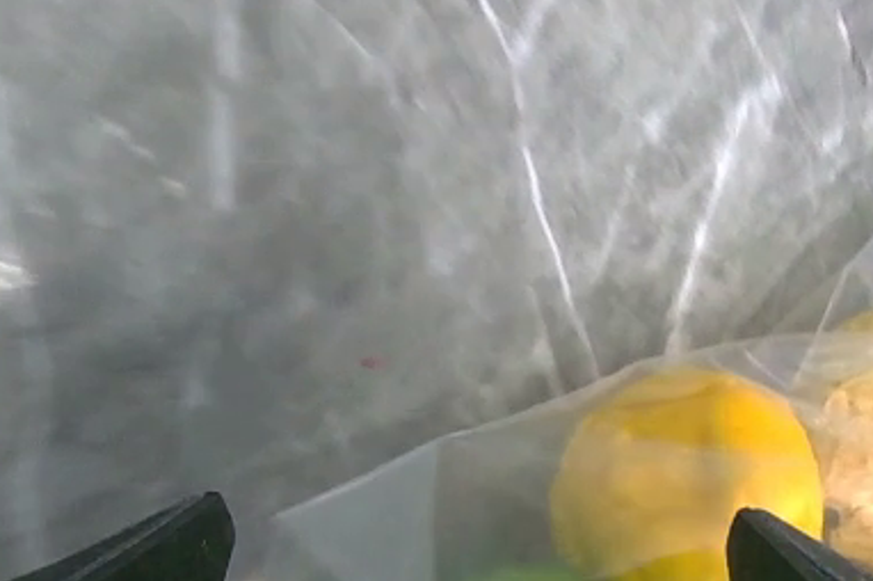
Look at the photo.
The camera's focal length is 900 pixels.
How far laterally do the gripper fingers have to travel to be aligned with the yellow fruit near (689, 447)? 4.4 cm to the right
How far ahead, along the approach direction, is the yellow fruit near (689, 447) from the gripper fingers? About 3.9 cm
